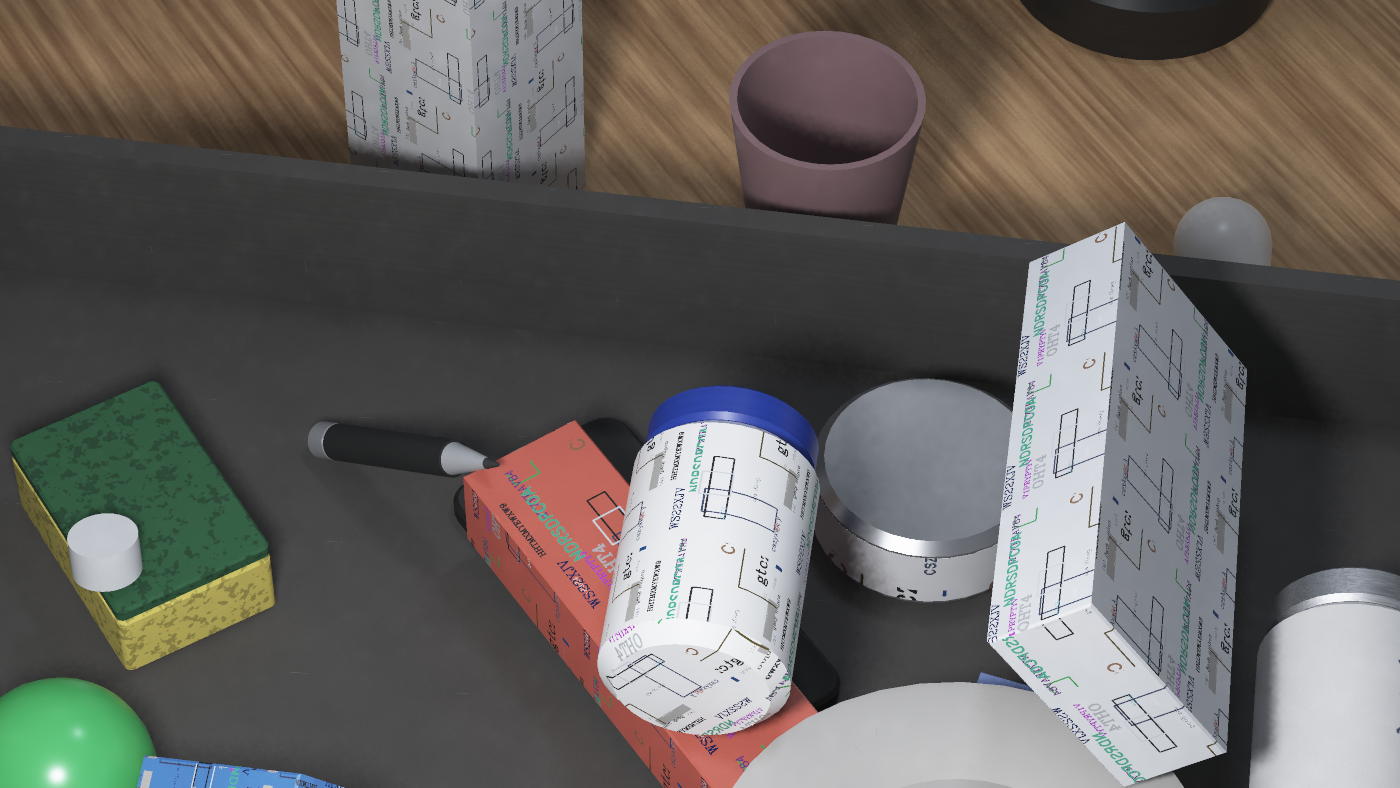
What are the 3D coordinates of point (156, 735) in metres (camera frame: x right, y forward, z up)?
(-0.193, 1.361, -0.121)

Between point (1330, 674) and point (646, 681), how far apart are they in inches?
9.16

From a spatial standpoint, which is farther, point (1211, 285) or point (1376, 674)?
point (1211, 285)

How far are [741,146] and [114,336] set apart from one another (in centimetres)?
25.5

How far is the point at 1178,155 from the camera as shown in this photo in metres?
1.56

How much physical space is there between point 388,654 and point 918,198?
306mm

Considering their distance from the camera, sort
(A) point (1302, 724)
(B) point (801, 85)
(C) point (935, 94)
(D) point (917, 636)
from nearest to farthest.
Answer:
(A) point (1302, 724) < (D) point (917, 636) < (B) point (801, 85) < (C) point (935, 94)

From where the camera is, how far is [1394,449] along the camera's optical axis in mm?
1453

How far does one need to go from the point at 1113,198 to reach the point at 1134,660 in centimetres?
35.2

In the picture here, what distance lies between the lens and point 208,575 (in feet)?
4.47

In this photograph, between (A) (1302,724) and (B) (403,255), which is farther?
(B) (403,255)

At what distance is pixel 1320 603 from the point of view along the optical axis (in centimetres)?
133.0

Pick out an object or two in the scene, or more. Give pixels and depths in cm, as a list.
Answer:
- cup (826, 123): 149.7 cm
- can (914, 488): 139.3 cm

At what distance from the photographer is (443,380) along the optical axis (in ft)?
4.83

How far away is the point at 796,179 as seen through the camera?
1.43 m

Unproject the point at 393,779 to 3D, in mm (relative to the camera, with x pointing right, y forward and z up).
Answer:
(-108, 1350, -135)

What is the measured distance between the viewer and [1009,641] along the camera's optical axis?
1233 millimetres

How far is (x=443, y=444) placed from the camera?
1.38m
